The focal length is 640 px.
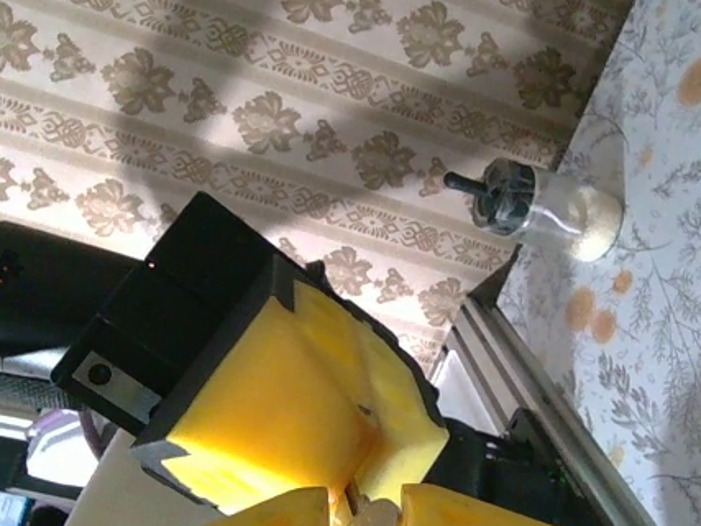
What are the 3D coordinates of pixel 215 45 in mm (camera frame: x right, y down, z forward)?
(-137, -221, 654)

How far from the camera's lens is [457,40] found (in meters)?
0.677

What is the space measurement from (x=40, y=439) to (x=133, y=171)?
324mm

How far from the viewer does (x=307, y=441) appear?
4.43 inches

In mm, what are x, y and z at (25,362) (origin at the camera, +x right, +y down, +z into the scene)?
(-118, 36, 231)

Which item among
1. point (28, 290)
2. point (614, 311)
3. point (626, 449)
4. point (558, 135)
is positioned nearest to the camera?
point (28, 290)

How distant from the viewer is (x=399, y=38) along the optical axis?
0.670 metres

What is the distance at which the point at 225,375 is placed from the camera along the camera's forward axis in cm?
12.4

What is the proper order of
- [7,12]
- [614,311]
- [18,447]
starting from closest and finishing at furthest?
[614,311] → [7,12] → [18,447]

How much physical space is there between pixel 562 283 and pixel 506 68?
9.91 inches

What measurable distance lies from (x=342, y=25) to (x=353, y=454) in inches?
24.19

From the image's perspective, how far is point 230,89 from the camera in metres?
0.671

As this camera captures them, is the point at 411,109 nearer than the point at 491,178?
No

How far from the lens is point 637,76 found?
0.565 m

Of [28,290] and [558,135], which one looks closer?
[28,290]

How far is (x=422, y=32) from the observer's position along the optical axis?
2.200 feet

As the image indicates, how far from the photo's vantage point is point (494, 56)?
27.10 inches

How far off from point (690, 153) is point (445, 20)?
301 mm

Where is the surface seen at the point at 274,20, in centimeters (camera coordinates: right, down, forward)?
(-7.6, -24.5, 65.1)

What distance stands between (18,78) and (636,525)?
67.6cm

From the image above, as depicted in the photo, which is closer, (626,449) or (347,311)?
(347,311)

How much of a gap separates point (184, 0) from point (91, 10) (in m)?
0.091

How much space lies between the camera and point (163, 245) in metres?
0.176
